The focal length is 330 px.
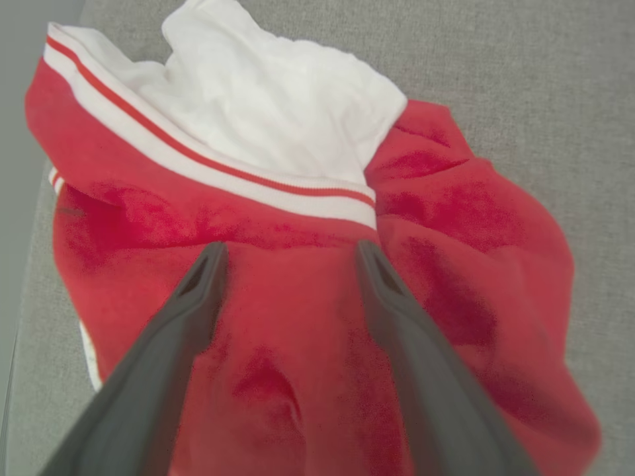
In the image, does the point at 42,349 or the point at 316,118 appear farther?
the point at 42,349

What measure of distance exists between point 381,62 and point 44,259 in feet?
0.727

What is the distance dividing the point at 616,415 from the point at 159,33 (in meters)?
0.306

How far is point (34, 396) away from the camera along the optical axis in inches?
7.08

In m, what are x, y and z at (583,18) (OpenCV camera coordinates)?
(0.140, -0.116, 0.163)

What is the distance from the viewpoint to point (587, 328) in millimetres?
149

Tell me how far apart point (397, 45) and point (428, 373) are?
16.2 centimetres

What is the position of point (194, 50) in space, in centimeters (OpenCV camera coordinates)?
(-6.2, -9.5, 15.5)

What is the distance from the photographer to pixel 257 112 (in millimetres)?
146

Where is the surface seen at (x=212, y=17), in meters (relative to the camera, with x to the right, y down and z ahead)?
(-0.056, -0.119, 0.165)

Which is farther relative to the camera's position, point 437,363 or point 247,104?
point 247,104

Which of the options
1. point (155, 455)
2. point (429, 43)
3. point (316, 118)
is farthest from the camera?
point (429, 43)

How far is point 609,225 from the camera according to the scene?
15.1 cm

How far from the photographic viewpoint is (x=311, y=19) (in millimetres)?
170

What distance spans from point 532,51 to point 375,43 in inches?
3.15

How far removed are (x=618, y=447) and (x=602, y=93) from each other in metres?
0.168

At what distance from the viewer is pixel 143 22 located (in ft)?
0.592

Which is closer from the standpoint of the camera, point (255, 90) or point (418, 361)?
point (418, 361)

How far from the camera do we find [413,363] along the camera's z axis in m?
0.069

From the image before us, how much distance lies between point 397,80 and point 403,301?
0.415 feet

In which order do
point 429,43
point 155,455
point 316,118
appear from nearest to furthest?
point 155,455 → point 316,118 → point 429,43

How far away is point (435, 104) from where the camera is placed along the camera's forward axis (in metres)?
0.151

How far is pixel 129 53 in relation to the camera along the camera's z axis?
18.0 cm
